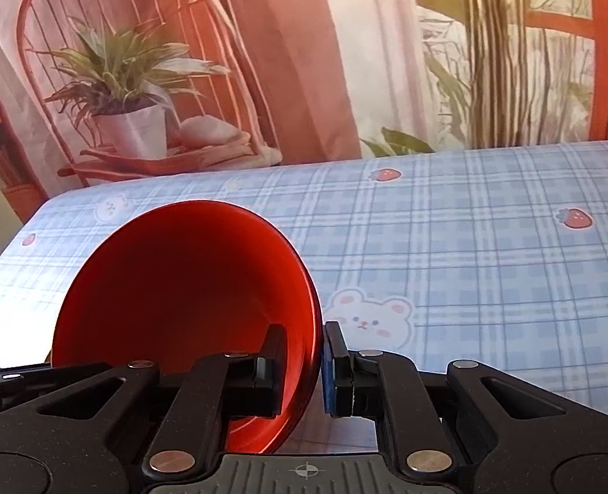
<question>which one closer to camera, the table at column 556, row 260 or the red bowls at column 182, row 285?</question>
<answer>the red bowls</answer>
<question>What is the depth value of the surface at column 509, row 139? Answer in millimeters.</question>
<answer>487 mm</answer>
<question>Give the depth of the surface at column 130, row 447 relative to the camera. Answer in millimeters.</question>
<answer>67 mm</answer>
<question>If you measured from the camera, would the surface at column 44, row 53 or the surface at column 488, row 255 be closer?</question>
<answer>the surface at column 488, row 255</answer>
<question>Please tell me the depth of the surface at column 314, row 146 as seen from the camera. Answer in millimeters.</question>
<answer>591 mm</answer>
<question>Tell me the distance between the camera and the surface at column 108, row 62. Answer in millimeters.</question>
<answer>555 mm</answer>
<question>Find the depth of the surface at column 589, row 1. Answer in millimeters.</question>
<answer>329 mm</answer>
